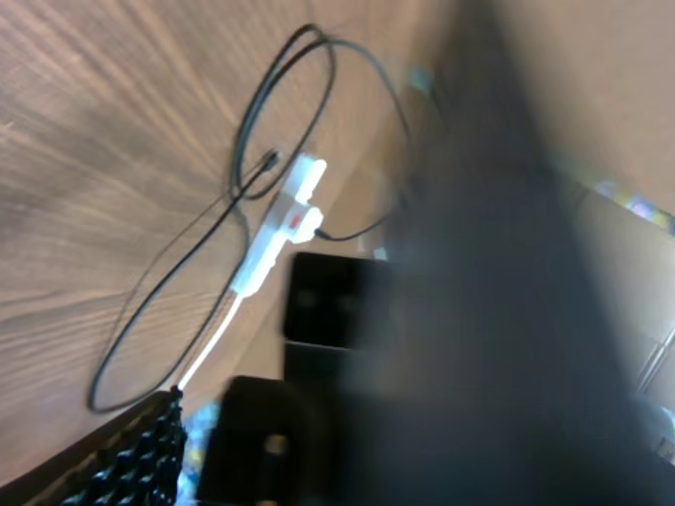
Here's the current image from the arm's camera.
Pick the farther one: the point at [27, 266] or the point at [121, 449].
the point at [27, 266]
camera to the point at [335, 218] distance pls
1.004 m
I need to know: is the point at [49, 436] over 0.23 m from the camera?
yes
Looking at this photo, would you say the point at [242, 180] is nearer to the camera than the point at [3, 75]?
no
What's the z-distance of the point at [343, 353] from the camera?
0.204 m
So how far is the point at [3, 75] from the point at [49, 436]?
0.318 m
